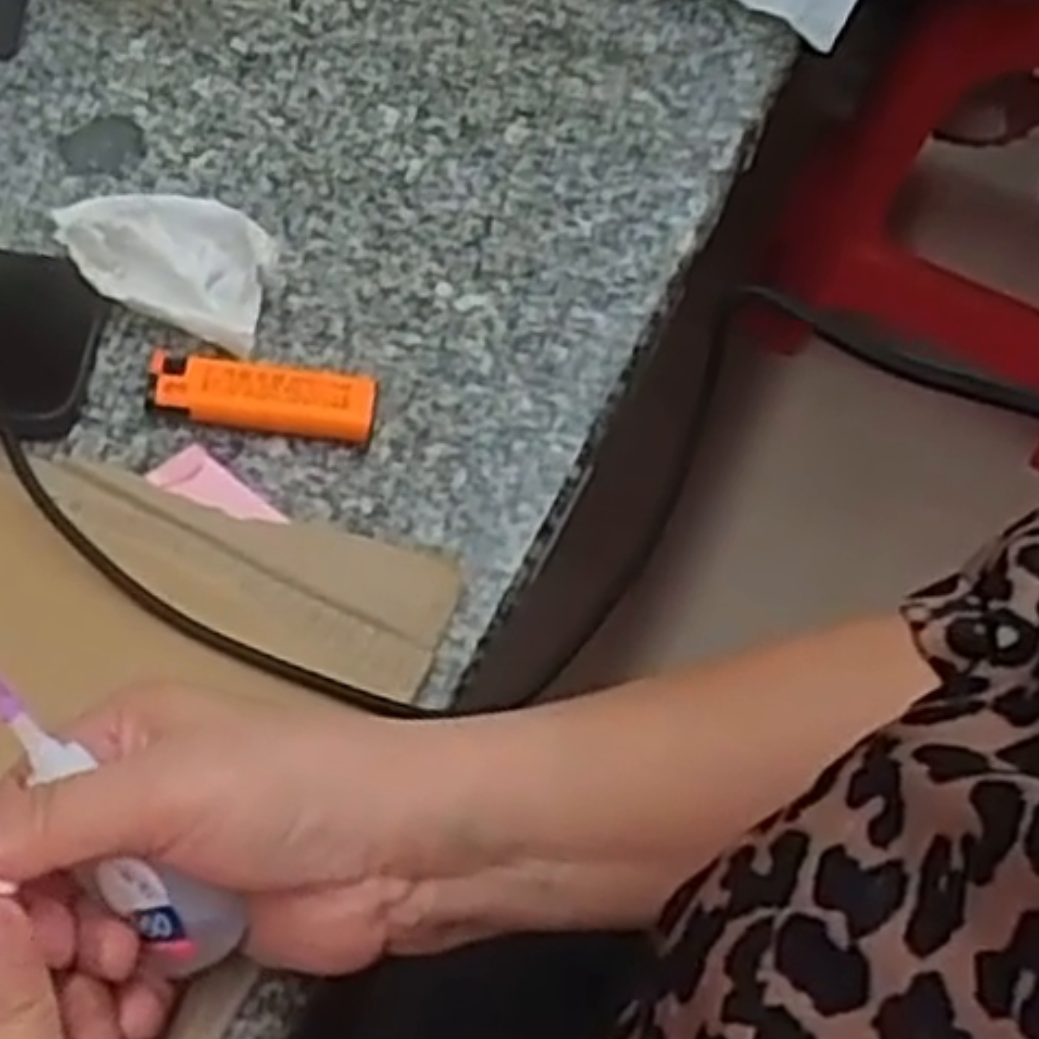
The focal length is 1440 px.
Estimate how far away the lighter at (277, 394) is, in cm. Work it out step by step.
Opposite edges: (148, 382), (376, 413)
True size ≈ 8.2 cm
Size in pixels = √((376 − 148)² + (413 − 382)²) = 230 px
Depth = focal length × true size / size in pixels = 1440 × 8.2 / 230 = 51.3 cm
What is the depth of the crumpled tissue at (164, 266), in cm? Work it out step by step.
Opposite edges: (54, 211), (262, 309)
True size ≈ 8.8 cm
Size in pixels = √((262 − 54)² + (309 − 211)²) = 230 px
Depth = focal length × true size / size in pixels = 1440 × 8.8 / 230 = 55.1 cm
